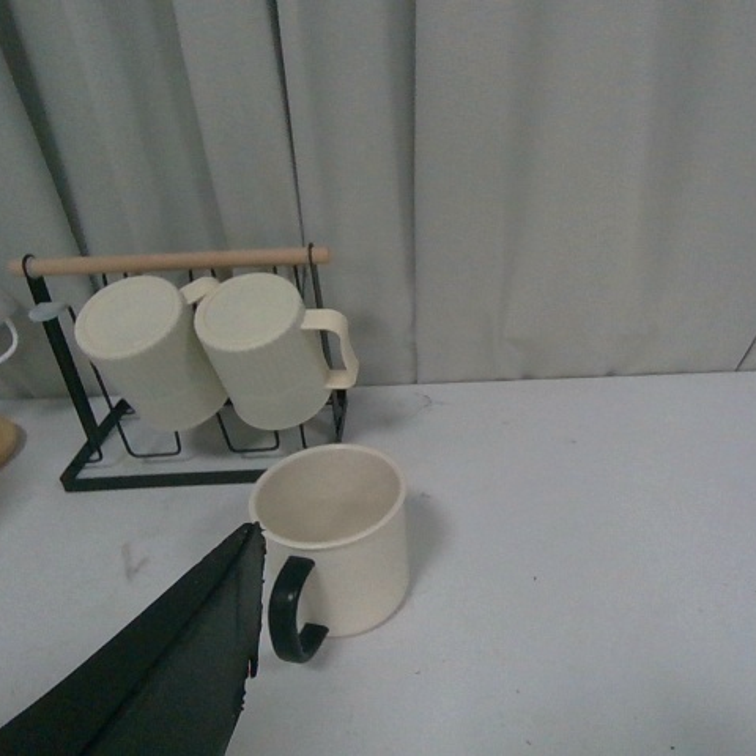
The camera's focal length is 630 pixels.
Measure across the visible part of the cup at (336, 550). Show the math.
Physical size ≈ 11.8 cm
Opposite edges: (319, 448), (350, 633)
Apparent size = √((350 − 319)² + (633 − 448)²) = 188 px
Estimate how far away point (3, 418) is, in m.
0.583
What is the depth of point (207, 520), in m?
0.483
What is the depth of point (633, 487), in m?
0.503
